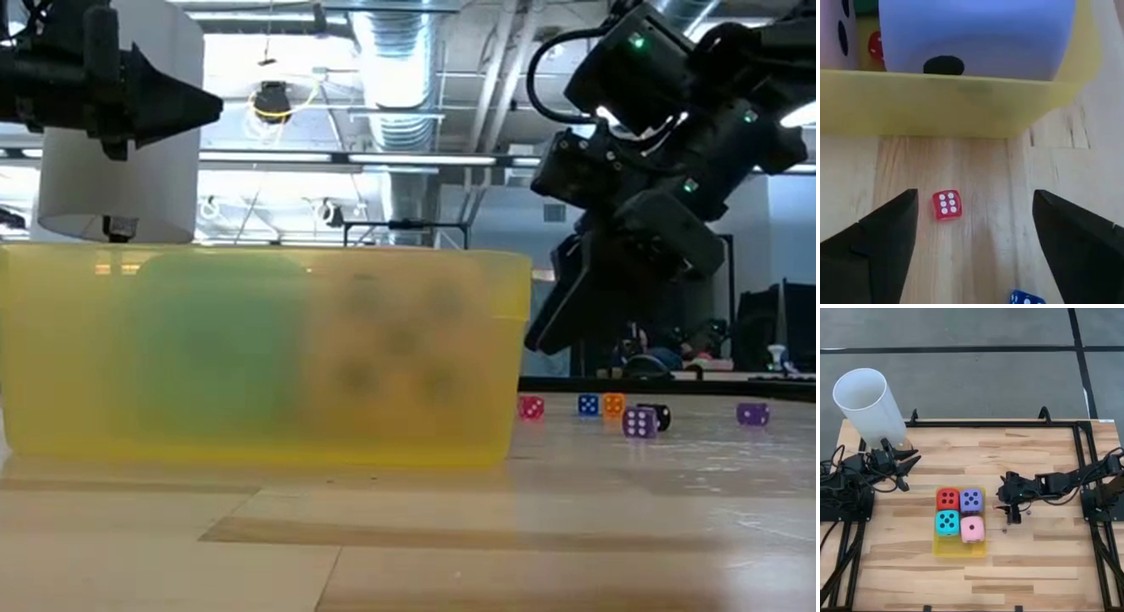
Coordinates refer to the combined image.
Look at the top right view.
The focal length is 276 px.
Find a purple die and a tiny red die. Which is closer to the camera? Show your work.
Purple die: pixel (975, 35), depth ~ 10.0 cm
Tiny red die: pixel (947, 205), depth ~ 14.0 cm
Compare the depths: 10.0 < 14.0
Answer: purple die
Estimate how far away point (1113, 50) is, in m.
0.20
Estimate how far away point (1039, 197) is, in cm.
9.9
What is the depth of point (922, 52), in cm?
10.7
